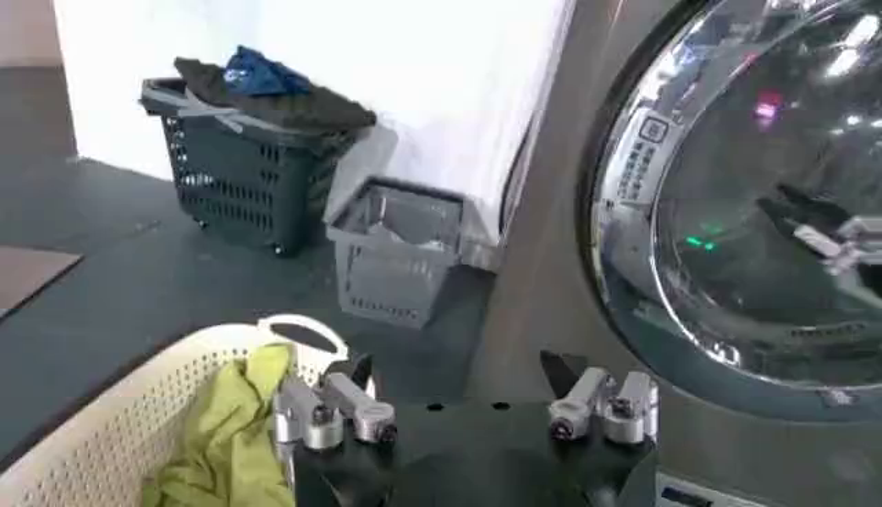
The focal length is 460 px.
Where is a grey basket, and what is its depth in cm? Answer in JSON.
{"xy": [396, 280], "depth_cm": 99.9}
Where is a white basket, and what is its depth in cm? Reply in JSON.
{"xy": [84, 469], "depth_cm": 46.6}
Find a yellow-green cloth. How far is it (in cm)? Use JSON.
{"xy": [222, 473], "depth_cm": 57.5}
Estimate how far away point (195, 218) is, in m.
1.206
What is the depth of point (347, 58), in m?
1.212
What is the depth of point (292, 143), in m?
1.030
